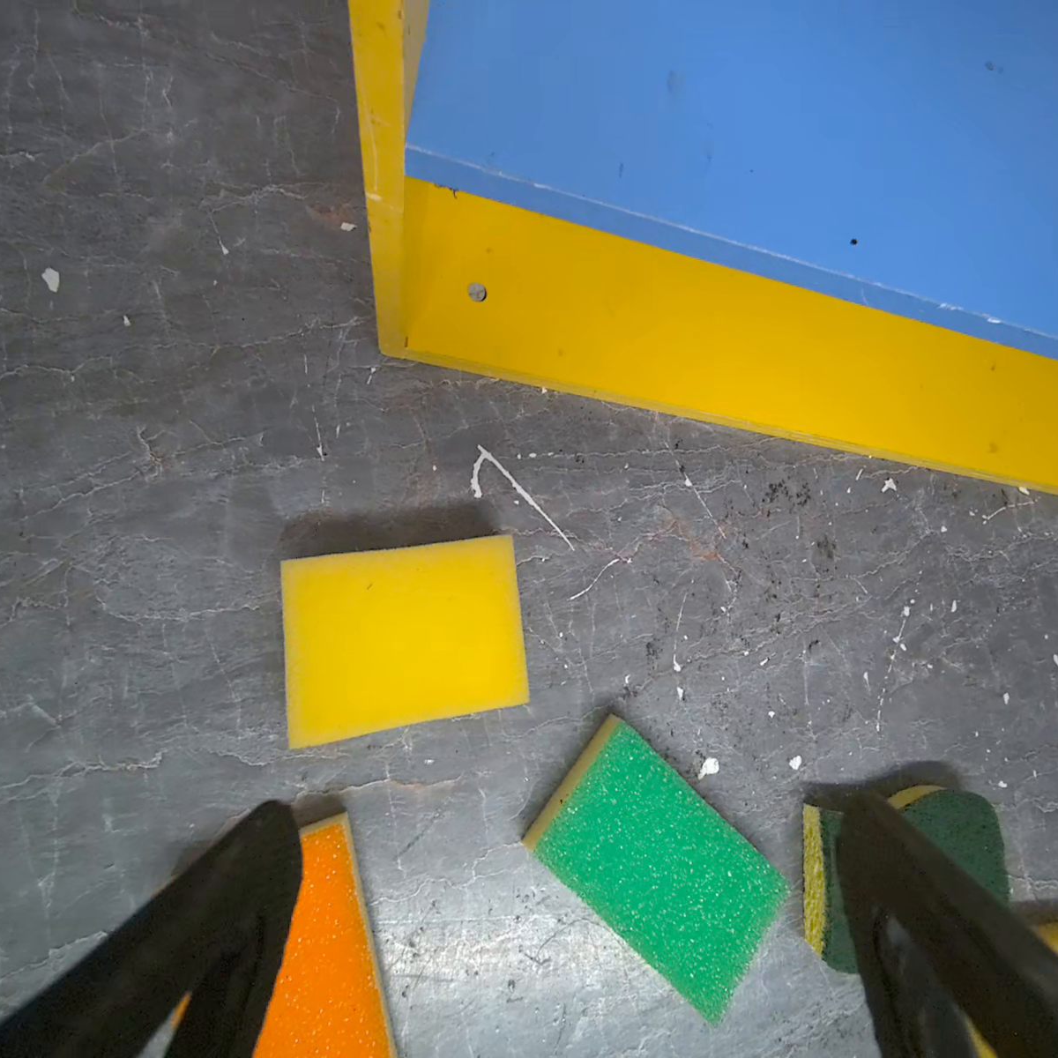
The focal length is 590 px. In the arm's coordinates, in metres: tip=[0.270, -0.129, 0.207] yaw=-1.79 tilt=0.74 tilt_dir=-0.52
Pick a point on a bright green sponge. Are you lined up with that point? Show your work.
Bright green sponge: pixel (635, 843)
Spot straight below the gripper: (455, 719)
Offset right in the image ≈ 0.082 m
Offset up in the image ≈ -0.051 m
Image right, in the arm's axes = (cos(yaw), sin(yaw)) = (cos(-1.79), sin(-1.79)) = (-0.217, -0.976)
Image up, in the arm's axes = (-sin(yaw), cos(yaw)) = (0.976, -0.217)
Move = offset right × image right + offset up × image up = 0.082 × (-0.217, -0.976) + (-0.051) × (0.976, -0.217) = (-0.068, -0.069) m
Target = tip + move = (0.270, -0.129) + (-0.068, -0.069) = (0.202, -0.198) m
Length of the move = √((-0.068)² + (-0.069)²) = 0.097 m
Lined up (within 0.02 m)? 0.097 ≥ 0.02, so no
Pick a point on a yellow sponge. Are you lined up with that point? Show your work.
Yellow sponge: pixel (406, 644)
Spot straight below the gripper: (455, 719)
Offset right in the image ≈ -0.025 m
Offset up in the image ≈ 0.032 m
Image right, in the arm's axes = (cos(yaw), sin(yaw)) = (cos(-1.79), sin(-1.79)) = (-0.217, -0.976)
Image up, in the arm's axes = (-sin(yaw), cos(yaw)) = (0.976, -0.217)
Move = offset right × image right + offset up × image up = -0.025 × (-0.217, -0.976) + 0.032 × (0.976, -0.217) = (0.037, 0.017) m
Target = tip + move = (0.270, -0.129) + (0.037, 0.017) = (0.307, -0.112) m
Length of the move = √(0.037² + 0.017²) = 0.041 m
Lined up (within 0.02 m)? 0.041 ≥ 0.02, so no
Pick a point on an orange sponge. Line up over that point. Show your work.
Orange sponge: pixel (329, 1001)
Spot straight below the gripper: (455, 719)
Offset right in the image ≈ -0.045 m
Offset up in the image ≈ -0.095 m
Image right, in the arm's axes = (cos(yaw), sin(yaw)) = (cos(-1.79), sin(-1.79)) = (-0.217, -0.976)
Image up, in the arm's axes = (-sin(yaw), cos(yaw)) = (0.976, -0.217)
Move = offset right × image right + offset up × image up = -0.045 × (-0.217, -0.976) + (-0.095) × (0.976, -0.217) = (-0.083, 0.065) m
Target = tip + move = (0.270, -0.129) + (-0.083, 0.065) = (0.187, -0.064) m
Length of the move = √((-0.083)² + 0.065²) = 0.105 m
Lined up before moving (within 0.02 m)? 0.105 ≥ 0.02, so no
